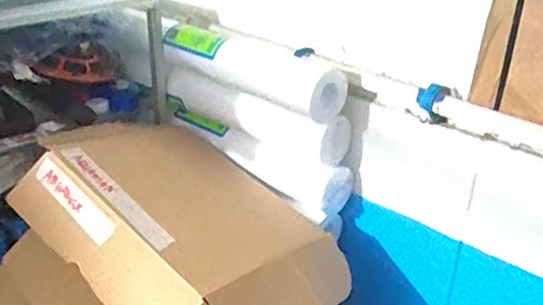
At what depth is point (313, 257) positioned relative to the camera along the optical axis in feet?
2.057

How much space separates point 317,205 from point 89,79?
0.366 meters

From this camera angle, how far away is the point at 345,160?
71.0cm

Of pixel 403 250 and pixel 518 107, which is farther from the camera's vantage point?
pixel 403 250

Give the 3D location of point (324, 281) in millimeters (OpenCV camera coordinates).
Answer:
(57, 137, 612)

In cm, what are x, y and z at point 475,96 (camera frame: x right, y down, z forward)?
(20.5, -5.7, 58.0)

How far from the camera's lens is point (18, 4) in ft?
2.410

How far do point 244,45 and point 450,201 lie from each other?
0.315 meters

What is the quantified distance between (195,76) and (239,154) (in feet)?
0.420

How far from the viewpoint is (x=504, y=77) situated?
552 mm

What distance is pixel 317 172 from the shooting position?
0.715 metres

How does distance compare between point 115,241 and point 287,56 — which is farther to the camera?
point 287,56

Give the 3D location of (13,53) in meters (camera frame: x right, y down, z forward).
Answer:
(-0.356, -0.137, 0.794)

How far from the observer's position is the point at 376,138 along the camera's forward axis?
2.231 ft

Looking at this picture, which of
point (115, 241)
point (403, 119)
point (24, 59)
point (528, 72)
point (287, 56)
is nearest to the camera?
point (528, 72)

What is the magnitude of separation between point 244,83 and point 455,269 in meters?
0.342

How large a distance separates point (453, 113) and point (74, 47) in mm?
552

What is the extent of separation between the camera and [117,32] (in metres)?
0.856

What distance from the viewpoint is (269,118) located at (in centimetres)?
74.6

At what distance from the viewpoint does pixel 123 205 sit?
610mm

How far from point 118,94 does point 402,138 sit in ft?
1.418

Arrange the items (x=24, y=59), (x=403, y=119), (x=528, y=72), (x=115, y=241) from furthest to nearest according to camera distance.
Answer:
1. (x=24, y=59)
2. (x=403, y=119)
3. (x=115, y=241)
4. (x=528, y=72)
